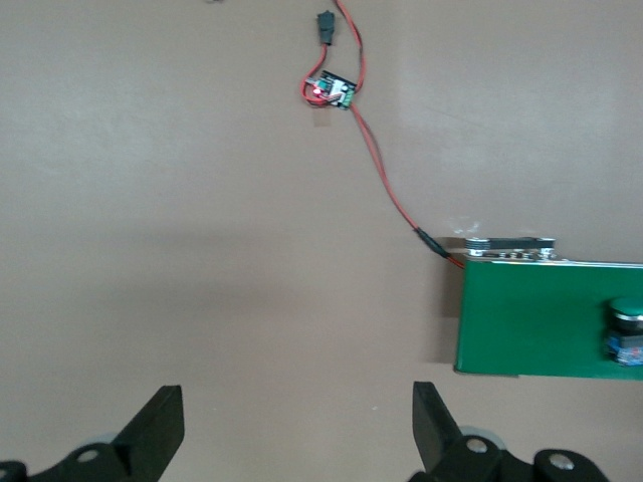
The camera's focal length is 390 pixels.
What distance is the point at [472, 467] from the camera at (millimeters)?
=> Approx. 95 mm.
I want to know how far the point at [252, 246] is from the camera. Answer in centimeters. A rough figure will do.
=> Approx. 56 cm.
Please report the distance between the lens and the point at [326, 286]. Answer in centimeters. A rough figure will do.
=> Approx. 56 cm.
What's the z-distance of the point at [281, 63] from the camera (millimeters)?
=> Approx. 511 mm.
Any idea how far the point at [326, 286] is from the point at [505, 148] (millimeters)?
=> Approx. 310 mm.
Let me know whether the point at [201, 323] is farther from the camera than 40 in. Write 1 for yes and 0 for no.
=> 0
